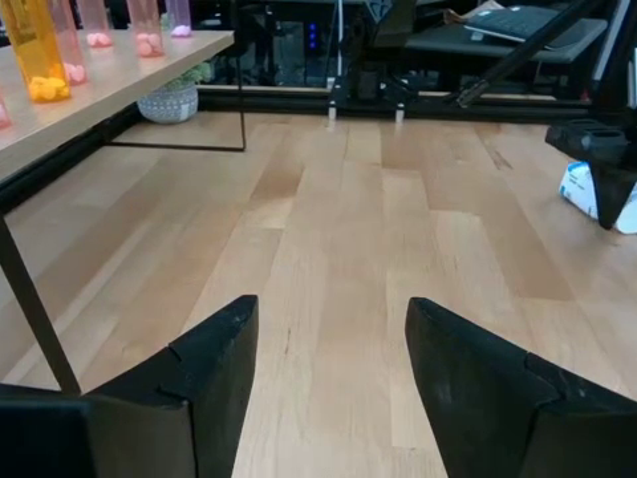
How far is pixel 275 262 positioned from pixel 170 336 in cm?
11.3

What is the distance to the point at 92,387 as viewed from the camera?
0.25 metres

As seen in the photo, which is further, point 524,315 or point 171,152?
point 171,152

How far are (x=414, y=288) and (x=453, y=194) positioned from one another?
185 millimetres

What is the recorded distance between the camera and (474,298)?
1.098 ft

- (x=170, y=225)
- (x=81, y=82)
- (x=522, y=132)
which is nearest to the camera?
(x=81, y=82)

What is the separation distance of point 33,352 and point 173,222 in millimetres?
180

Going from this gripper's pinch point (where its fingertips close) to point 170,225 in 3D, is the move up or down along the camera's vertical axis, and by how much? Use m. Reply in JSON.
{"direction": "up", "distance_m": 0.034}

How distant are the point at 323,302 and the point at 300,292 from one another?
0.02m

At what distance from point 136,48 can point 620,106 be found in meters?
0.68

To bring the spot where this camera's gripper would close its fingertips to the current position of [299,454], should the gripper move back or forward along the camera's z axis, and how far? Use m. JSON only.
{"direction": "forward", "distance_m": 0.113}

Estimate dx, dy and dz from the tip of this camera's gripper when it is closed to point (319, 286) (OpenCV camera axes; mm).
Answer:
(-4, 17, 234)

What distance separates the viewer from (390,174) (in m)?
0.53

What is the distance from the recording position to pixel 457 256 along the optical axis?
0.38 metres

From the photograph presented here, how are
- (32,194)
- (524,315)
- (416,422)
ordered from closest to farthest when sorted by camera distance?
(416,422) → (524,315) → (32,194)

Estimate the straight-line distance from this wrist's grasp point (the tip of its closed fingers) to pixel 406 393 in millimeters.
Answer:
172

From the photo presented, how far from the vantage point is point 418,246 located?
1.297ft

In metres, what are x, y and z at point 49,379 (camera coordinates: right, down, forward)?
(-0.167, 0.087, 0.256)

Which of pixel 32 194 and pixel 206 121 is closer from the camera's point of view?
pixel 32 194

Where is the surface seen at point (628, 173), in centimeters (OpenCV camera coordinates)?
(26.0, -5.5, 37.2)

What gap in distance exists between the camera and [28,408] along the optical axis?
33mm

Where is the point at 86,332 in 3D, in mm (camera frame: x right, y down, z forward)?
(-163, 66, 292)

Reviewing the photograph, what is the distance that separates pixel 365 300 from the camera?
33.0 cm

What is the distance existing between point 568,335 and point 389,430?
0.506 feet

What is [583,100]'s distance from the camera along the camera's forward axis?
0.73 metres

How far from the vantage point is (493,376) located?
0.226 feet

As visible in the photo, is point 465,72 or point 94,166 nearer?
point 94,166
